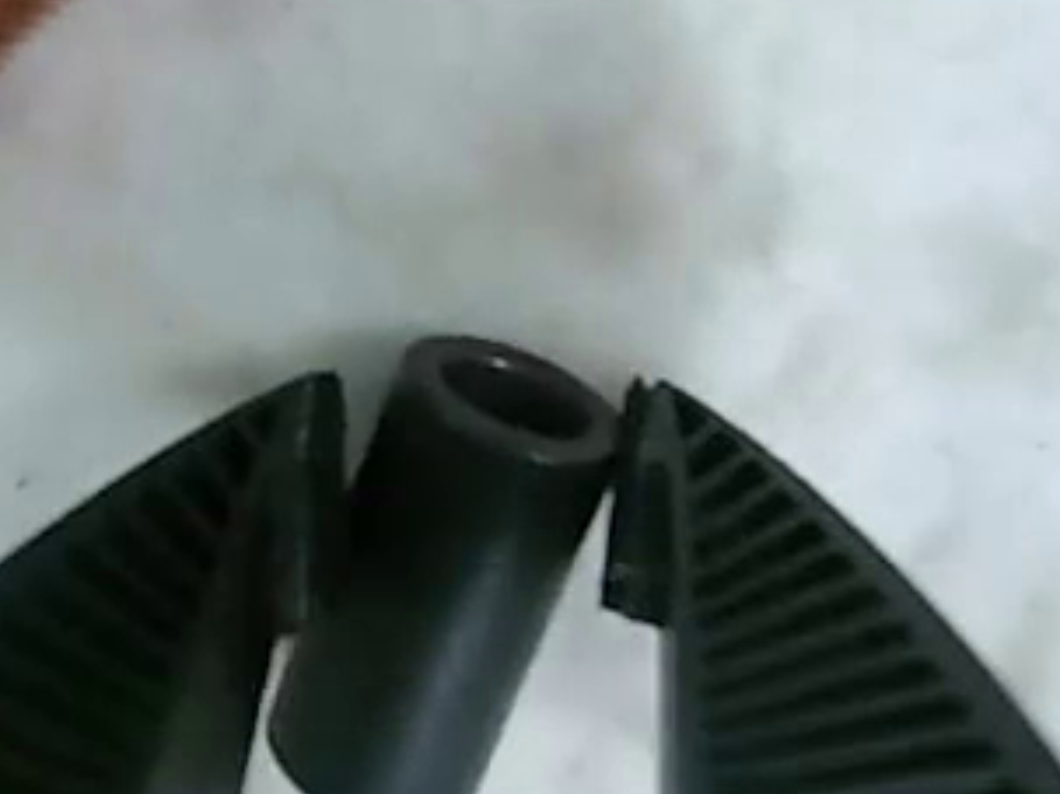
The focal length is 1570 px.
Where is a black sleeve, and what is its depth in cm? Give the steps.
Position in the image: (439, 610)
Edges: (343, 549), (545, 630)
Size in the image = √((545 − 343)² + (630 − 549)²) = 218 px
Actual size ≈ 1.7 cm
Distance from the camera = focal length × actual size ÷ size in the image = 1570 × 1.7 ÷ 218 = 12.2 cm
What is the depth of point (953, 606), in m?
0.14
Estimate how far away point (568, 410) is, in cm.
13.2
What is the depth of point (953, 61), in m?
0.13
